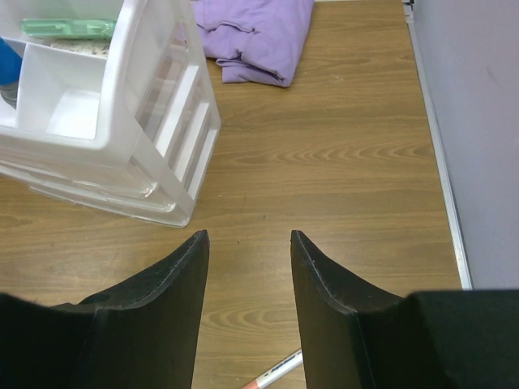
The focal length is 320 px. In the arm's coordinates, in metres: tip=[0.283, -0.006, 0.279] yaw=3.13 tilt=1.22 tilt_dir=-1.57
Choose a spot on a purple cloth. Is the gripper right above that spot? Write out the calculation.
Purple cloth: pixel (255, 38)
Where the gripper would land: (262, 285)
Offset right in the image ≈ -0.007 m
Offset up in the image ≈ 0.349 m
Image right, in the arm's axes = (cos(yaw), sin(yaw)) = (cos(3.13), sin(3.13)) = (-1.000, 0.012)
Image up, in the arm's axes = (-sin(yaw), cos(yaw)) = (-0.012, -1.000)
Move = offset right * image right + offset up * image up = -0.007 * (-1.000, 0.012) + 0.349 * (-0.012, -1.000) = (0.003, -0.349) m
New position = tip + move = (0.283, -0.006) + (0.003, -0.349) = (0.286, -0.355) m
Distance to move = sqrt(0.003^2 + (-0.349)^2) = 0.349 m
Lined up (within 0.02 m)? 0.349 >= 0.02, so no
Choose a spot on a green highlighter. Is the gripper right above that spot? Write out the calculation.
Green highlighter: pixel (60, 28)
Where the gripper would land: (262, 285)
Offset right in the image ≈ -0.147 m
Offset up in the image ≈ 0.170 m
Image right, in the arm's axes = (cos(yaw), sin(yaw)) = (cos(3.13), sin(3.13)) = (-1.000, 0.012)
Image up, in the arm's axes = (-sin(yaw), cos(yaw)) = (-0.012, -1.000)
Move = offset right * image right + offset up * image up = -0.147 * (-1.000, 0.012) + 0.170 * (-0.012, -1.000) = (0.145, -0.172) m
New position = tip + move = (0.283, -0.006) + (0.145, -0.172) = (0.428, -0.178) m
Distance to move = sqrt(0.145^2 + (-0.172)^2) = 0.225 m
Lined up (within 0.02 m)? 0.225 >= 0.02, so no
